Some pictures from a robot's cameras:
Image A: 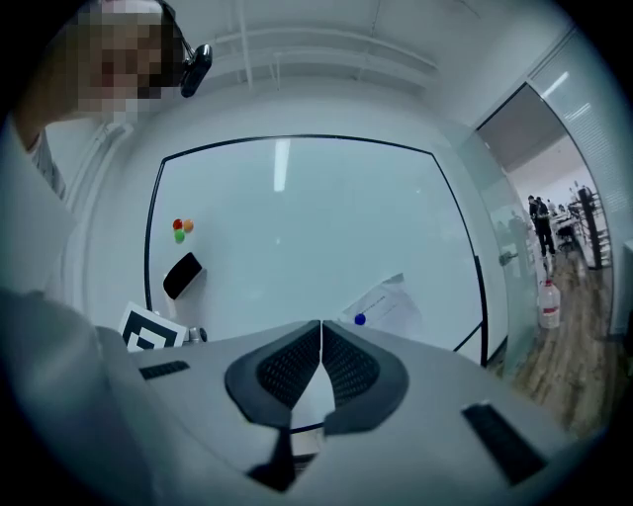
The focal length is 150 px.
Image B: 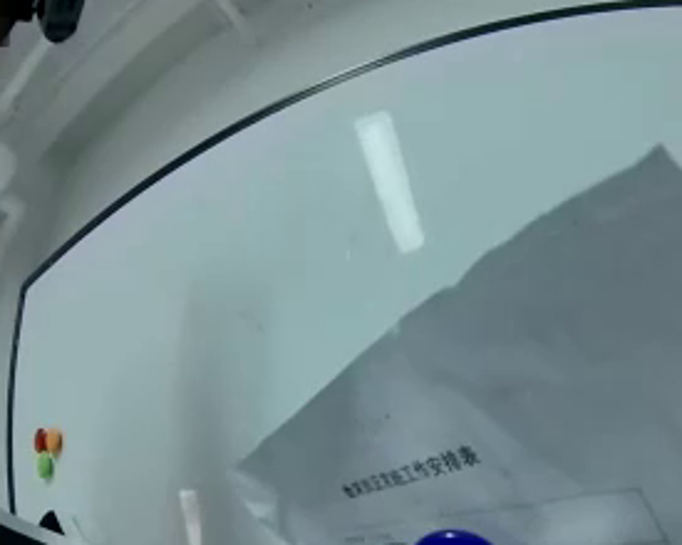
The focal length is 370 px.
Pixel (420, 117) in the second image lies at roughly 355 mm from the camera.
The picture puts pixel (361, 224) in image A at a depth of 404 mm.
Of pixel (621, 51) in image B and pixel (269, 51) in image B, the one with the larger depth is pixel (269, 51) in image B.
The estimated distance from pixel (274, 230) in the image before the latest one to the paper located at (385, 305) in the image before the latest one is 345 mm.
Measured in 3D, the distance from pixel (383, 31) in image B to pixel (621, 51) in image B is 972 mm.
